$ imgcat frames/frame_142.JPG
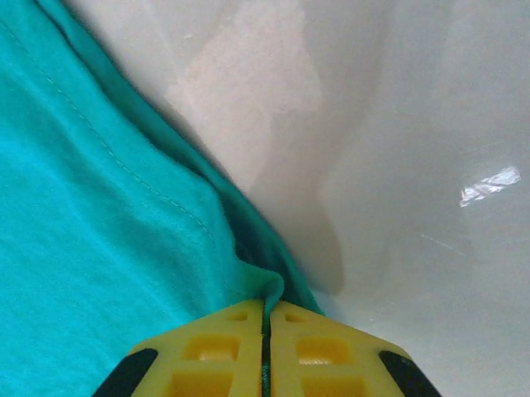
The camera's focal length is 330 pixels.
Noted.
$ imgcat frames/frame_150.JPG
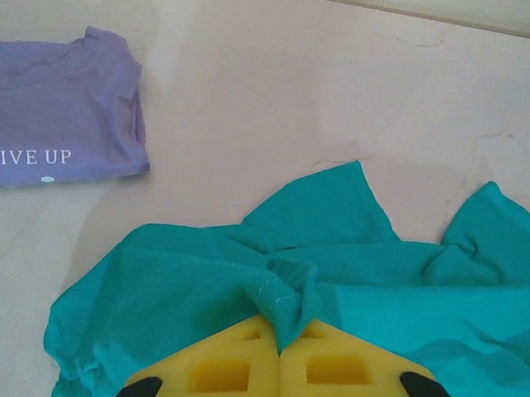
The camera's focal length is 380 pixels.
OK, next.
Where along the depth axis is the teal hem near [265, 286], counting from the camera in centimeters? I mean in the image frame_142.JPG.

8.5 cm

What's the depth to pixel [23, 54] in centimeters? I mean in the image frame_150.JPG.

35.6 cm

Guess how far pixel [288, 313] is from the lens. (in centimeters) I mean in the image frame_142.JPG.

8.0 cm

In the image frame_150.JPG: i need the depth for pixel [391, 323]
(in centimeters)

30.4 cm

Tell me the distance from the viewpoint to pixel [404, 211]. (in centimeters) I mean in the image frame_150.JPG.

41.1 cm

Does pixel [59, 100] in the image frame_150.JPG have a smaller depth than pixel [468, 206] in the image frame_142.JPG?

No

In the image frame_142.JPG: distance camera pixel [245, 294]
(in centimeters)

8.8 cm

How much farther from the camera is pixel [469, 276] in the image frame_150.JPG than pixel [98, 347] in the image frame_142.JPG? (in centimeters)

23.5 cm

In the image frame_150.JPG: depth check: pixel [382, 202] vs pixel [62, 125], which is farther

Pixel [382, 202]

